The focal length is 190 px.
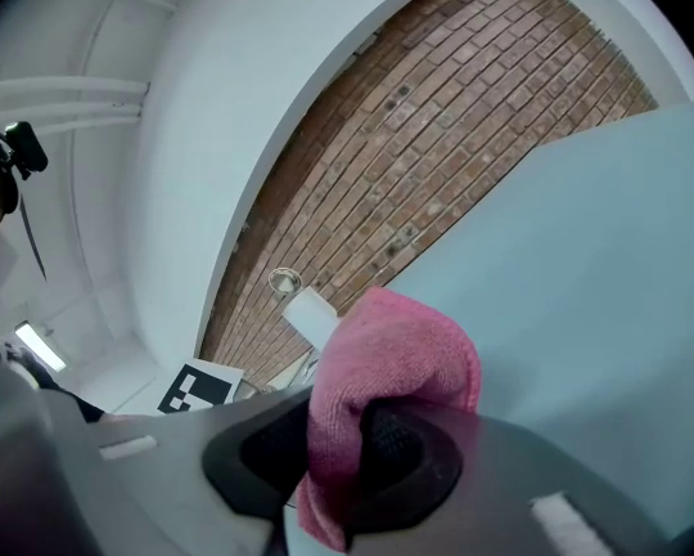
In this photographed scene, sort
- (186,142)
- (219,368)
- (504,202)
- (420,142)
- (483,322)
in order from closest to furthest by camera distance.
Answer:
(219,368), (483,322), (504,202), (420,142), (186,142)

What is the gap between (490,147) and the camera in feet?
1.60

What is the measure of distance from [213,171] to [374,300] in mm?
954

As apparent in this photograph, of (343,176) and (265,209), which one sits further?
(265,209)

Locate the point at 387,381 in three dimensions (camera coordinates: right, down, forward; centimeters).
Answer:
(1.9, 4.8, 8.3)

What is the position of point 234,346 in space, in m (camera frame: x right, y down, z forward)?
(-0.892, 0.540, 1.341)

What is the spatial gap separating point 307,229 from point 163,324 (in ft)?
6.47

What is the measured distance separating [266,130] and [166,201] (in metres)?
0.84

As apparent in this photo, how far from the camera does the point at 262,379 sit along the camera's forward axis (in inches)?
54.03

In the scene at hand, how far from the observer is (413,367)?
0.278 ft

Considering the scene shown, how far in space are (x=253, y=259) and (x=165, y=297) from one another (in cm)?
111.3

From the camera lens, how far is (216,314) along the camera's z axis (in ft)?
4.17

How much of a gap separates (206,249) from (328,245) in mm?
651

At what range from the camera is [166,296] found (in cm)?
123.3

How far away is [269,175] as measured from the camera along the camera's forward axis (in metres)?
0.76

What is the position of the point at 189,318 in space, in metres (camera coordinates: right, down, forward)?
(-1.194, 0.295, 1.196)

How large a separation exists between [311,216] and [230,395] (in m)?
0.73

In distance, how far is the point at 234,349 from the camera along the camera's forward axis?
1.36 m

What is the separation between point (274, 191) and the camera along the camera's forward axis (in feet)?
2.57

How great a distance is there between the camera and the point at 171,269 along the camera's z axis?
1.06 meters

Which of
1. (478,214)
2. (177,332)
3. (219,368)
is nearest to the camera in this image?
(219,368)

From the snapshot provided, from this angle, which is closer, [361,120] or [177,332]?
[361,120]

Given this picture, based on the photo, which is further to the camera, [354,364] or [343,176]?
[343,176]
